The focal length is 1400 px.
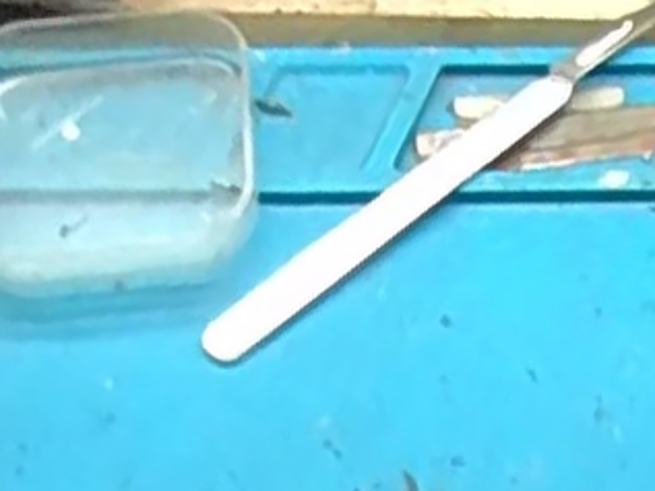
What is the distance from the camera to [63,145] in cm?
32.1

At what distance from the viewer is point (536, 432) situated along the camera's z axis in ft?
0.901

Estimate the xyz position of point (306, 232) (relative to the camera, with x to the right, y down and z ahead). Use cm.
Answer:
(-0.4, -0.3, 30.2)

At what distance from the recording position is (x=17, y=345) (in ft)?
0.984

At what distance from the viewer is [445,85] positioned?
32.0 cm

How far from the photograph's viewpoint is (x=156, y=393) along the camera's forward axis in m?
0.289

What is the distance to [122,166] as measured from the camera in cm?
31.5

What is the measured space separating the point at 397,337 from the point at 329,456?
0.029 metres

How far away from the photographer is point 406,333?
289 mm

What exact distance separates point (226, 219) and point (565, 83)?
0.264 ft

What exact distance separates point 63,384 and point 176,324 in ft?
0.082

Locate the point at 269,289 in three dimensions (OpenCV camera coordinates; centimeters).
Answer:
(-1.2, 0.9, 29.7)

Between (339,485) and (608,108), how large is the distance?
0.353 ft

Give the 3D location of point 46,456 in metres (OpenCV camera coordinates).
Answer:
(-0.054, 0.041, 0.285)

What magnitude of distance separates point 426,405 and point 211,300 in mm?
51

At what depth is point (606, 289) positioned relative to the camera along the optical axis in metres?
0.290

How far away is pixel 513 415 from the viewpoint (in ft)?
0.909
